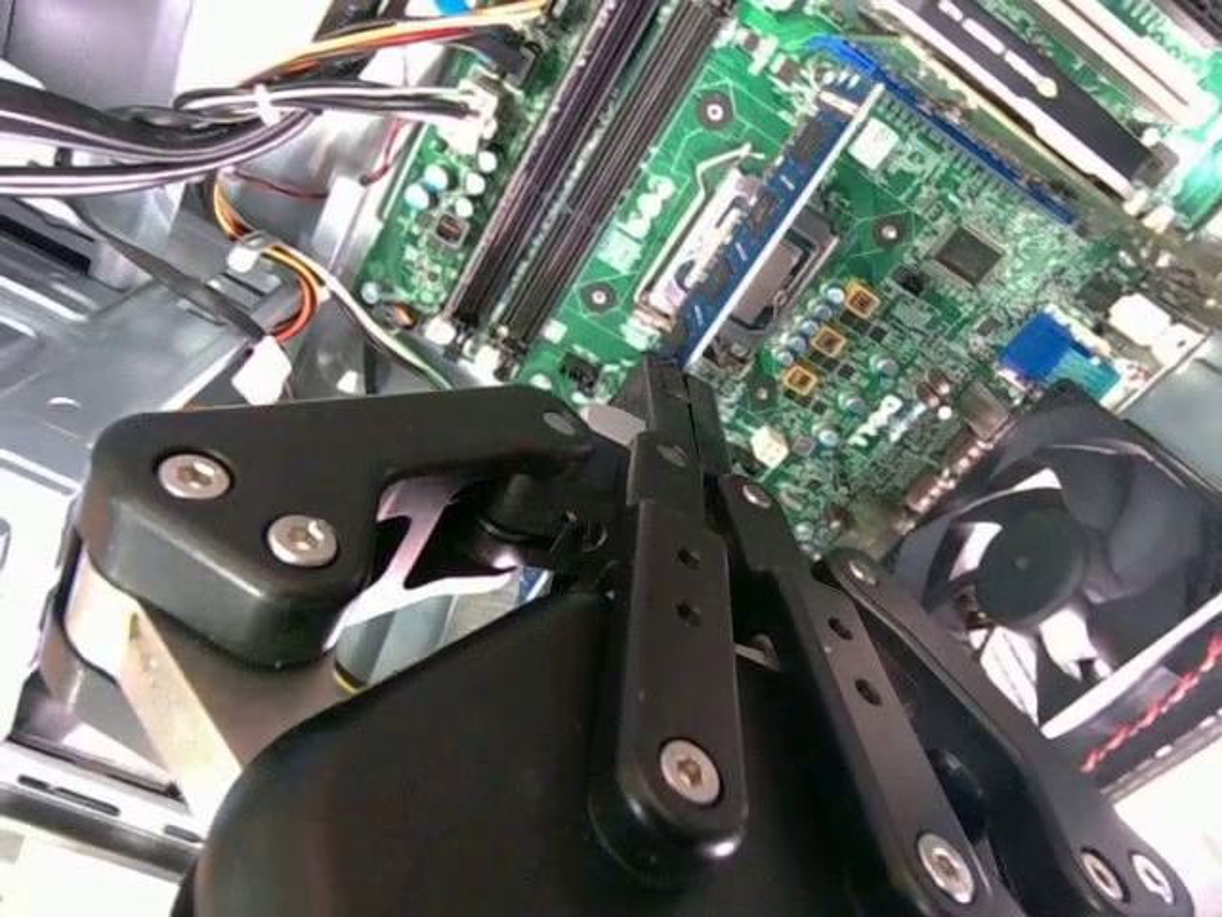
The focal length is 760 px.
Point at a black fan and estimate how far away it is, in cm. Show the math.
Location: (1032, 554)
Endpoints: (989, 633), (1166, 459)
Size in pixels = sqrt((1166 - 989)**2 + (633 - 459)**2) = 248 px
Real size ~ 6.8 cm
Depth = focal length * real size / size in pixels = 760 * 6.8 / 248 = 20.8 cm
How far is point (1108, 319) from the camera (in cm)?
25.7
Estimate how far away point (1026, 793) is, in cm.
9.0
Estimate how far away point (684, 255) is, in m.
0.27
